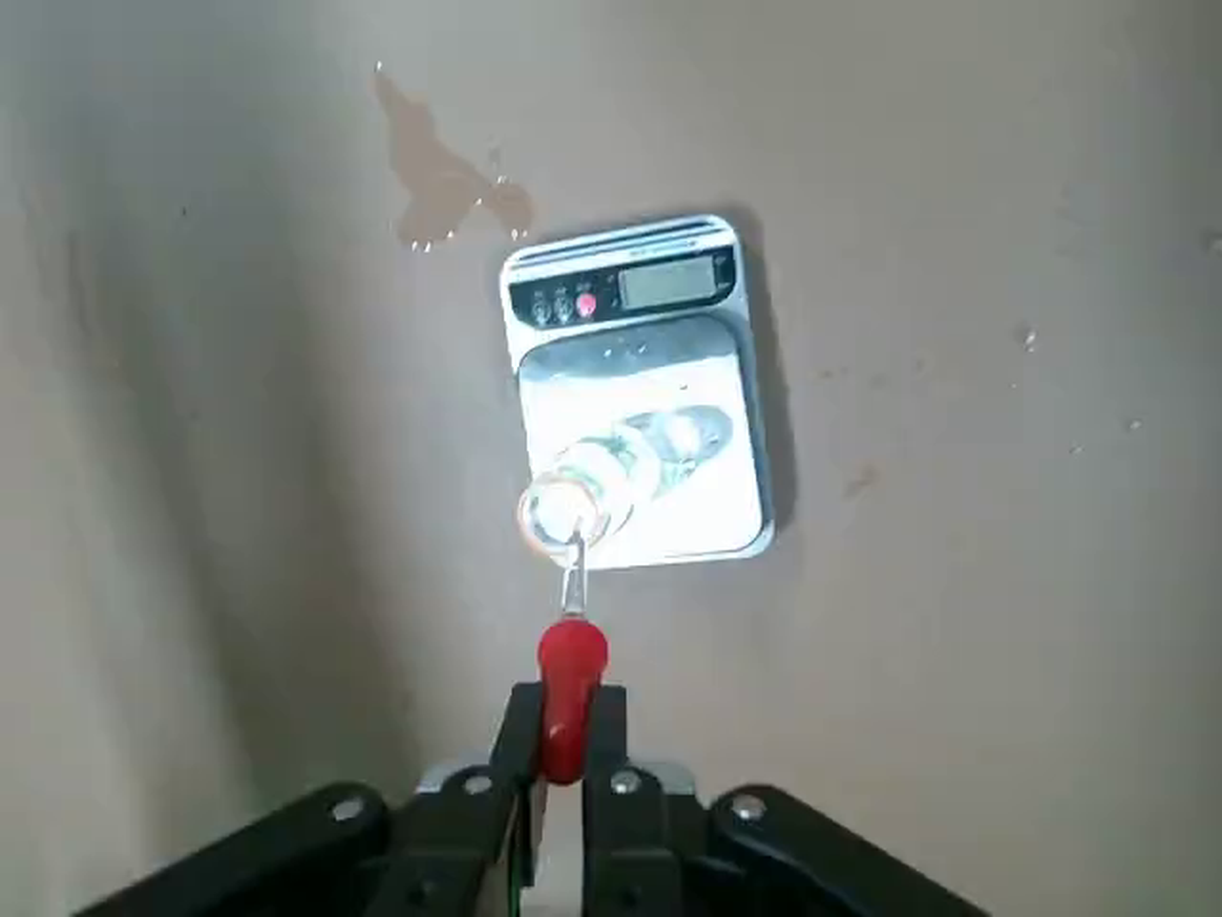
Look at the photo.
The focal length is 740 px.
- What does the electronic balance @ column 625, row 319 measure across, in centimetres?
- Maybe 14.0 cm.
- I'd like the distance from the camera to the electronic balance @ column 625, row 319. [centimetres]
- 44.1 cm from the camera.
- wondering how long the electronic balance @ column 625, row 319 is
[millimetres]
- It's about 205 mm long.
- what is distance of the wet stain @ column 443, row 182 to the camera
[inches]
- Roughly 18.6 in from the viewpoint.
